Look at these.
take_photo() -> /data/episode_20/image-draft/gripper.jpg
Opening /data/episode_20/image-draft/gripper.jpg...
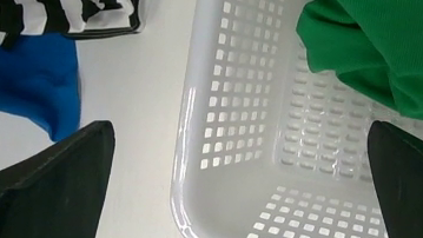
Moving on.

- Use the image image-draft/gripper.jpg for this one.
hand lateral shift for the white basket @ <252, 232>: right by 0.7 centimetres
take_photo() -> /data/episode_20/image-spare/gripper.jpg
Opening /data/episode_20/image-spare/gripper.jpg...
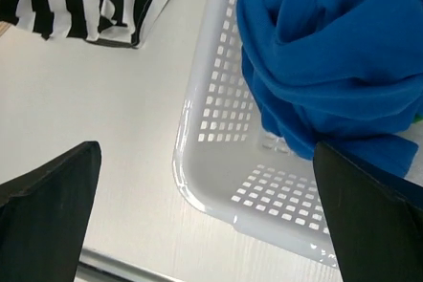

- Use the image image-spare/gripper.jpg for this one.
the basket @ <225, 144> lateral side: right
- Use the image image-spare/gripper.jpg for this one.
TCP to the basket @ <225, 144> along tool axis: 10.6 centimetres
